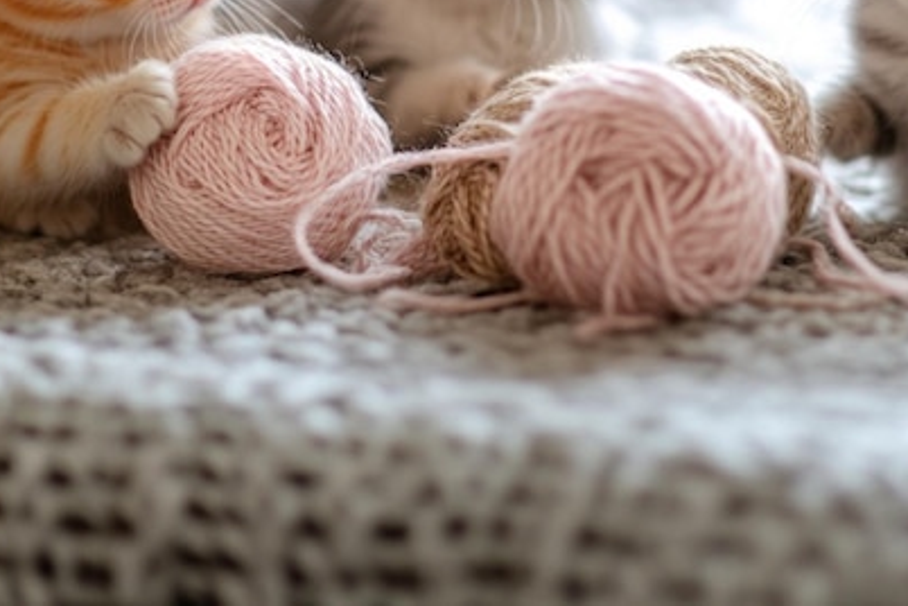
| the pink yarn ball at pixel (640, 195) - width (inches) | 2.9 |
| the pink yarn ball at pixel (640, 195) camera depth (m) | 0.728 |
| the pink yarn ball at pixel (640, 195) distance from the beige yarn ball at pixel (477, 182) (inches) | 2.5 |
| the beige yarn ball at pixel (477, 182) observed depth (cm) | 77.4 |
